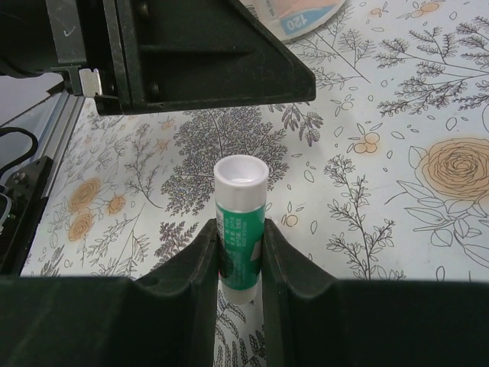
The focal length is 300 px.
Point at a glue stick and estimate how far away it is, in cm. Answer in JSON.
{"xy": [240, 175], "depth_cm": 10.5}
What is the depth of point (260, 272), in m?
0.14
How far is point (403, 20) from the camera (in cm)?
23.7
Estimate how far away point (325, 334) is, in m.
0.05
